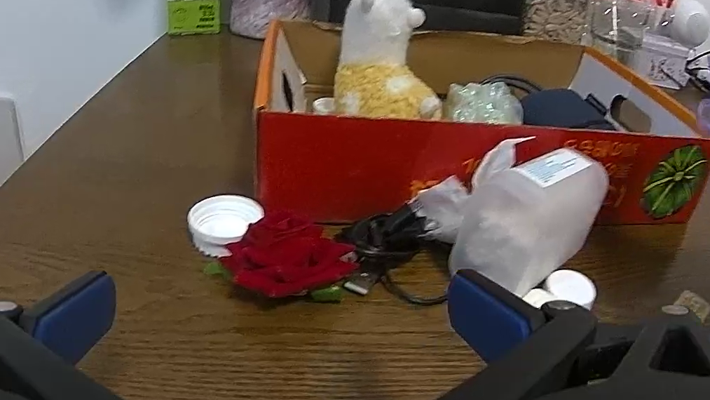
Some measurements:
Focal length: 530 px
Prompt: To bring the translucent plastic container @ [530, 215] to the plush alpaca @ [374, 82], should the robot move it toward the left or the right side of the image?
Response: left

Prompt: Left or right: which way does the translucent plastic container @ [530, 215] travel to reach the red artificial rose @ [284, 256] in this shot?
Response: left

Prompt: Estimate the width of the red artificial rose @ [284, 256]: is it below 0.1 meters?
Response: Yes

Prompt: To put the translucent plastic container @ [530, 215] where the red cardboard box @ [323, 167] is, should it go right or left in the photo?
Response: left

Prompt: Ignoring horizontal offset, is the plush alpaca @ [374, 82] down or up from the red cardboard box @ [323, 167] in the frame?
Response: up

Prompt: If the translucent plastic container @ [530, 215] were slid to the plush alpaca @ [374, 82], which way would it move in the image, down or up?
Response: up

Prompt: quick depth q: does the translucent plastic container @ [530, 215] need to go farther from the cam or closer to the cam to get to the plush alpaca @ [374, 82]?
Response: farther

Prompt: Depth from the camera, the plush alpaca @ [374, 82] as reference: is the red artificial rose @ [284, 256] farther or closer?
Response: closer

